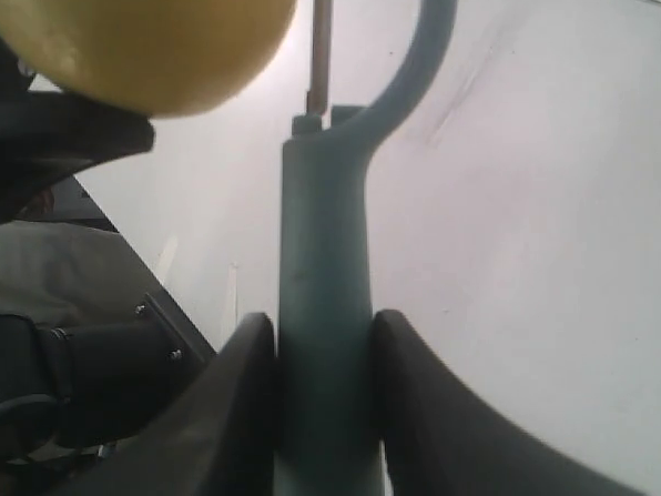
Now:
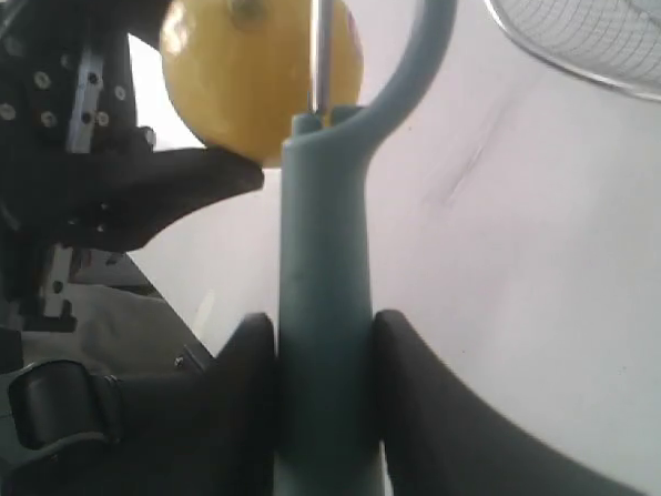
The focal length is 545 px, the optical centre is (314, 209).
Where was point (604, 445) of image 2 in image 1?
[604, 427]
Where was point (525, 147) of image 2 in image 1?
[527, 72]
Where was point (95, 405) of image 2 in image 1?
[42, 363]
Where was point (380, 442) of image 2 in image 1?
on the gripper
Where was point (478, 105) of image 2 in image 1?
[473, 20]
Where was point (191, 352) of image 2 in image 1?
[154, 300]
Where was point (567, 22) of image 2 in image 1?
out of view
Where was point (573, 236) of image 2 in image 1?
[581, 183]
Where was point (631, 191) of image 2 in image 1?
[656, 128]
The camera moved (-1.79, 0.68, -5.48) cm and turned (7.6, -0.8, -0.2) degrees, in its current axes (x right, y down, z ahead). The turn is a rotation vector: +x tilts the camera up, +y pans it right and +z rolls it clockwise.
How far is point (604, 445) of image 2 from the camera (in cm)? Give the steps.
Same point in image 1: (604, 427)
Lens distortion: small
With the camera's turn undone = (604, 427) rotated by (-7.6, 0.8, 0.2) degrees = (633, 519)
Disparity in y = 519 - 445 = 74 px
Pixels from centre = 519 - 209 = 310 px
Depth = (focal length × move down - pixels from centre × move ahead) / disparity = (545 × 0.68 - 310 × (-5.48)) / 74 = (370.6 - (-1698.8)) / 74 = 2069.4 / 74 = 28.0 cm
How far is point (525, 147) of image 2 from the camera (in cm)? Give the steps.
Same point in image 1: (527, 72)
Lens distortion: small
With the camera's turn undone = (527, 72) rotated by (-7.6, 0.8, 0.2) degrees = (531, 147)
Disparity in x = 531 - 525 = 6 px, too small to triangulate
Depth ≈ 33.2 cm
